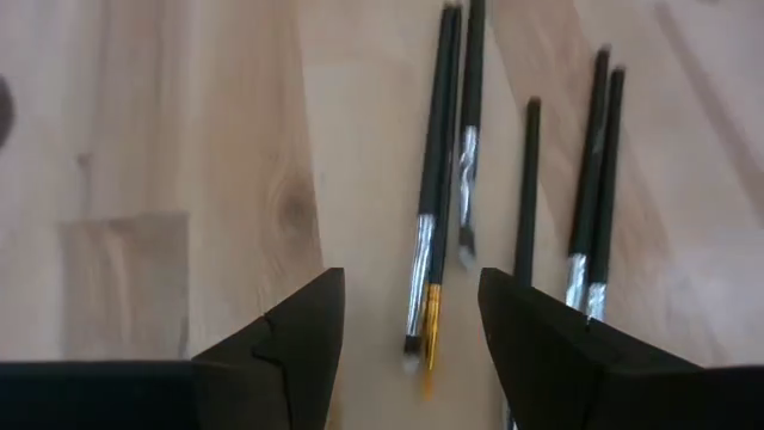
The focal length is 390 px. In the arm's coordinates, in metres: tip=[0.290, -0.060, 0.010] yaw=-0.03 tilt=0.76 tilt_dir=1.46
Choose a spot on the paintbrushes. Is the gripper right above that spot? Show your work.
Paintbrushes: at (445, 179)
Spot straight below the gripper: (410, 300)
Error right in the image ≈ 0.015 m
Error up in the image ≈ 0.045 m
Image right, in the arm's axes = (cos(yaw), sin(yaw)) = (cos(-0.03), sin(-0.03)) = (1.000, -0.030)
Image up, in the arm's axes = (-sin(yaw), cos(yaw)) = (0.030, 1.000)
Move = error right × image right + error up × image up = 0.015 × (1.000, -0.030) + 0.045 × (0.030, 1.000) = (0.016, 0.045) m
Goal = tip + move = (0.290, -0.060) + (0.016, 0.045) = (0.306, -0.015) m
Distance to move = √(0.016² + 0.045²) = 0.048 m
Lined up (within 0.02 m)? 0.048 ≥ 0.02, so no
